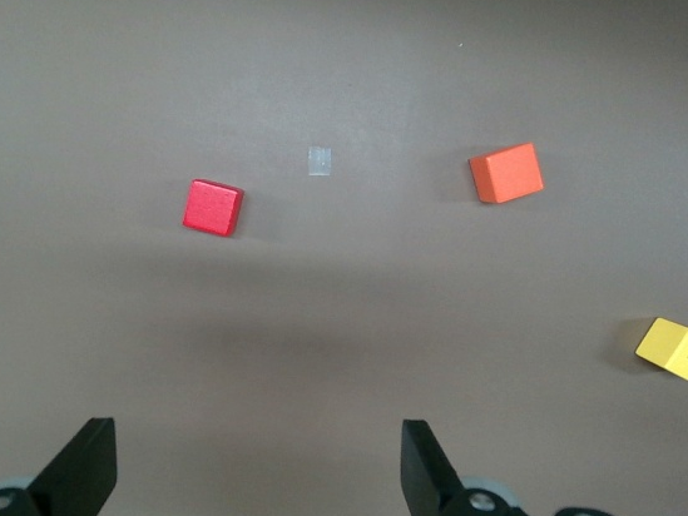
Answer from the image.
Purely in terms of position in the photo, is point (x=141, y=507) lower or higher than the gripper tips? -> lower
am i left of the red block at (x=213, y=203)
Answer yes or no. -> no
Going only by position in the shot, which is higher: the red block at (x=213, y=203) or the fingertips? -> the red block at (x=213, y=203)
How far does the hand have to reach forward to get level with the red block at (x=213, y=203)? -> approximately 32.7 cm
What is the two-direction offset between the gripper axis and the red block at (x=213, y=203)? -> left 6.7 cm, up 7.7 cm
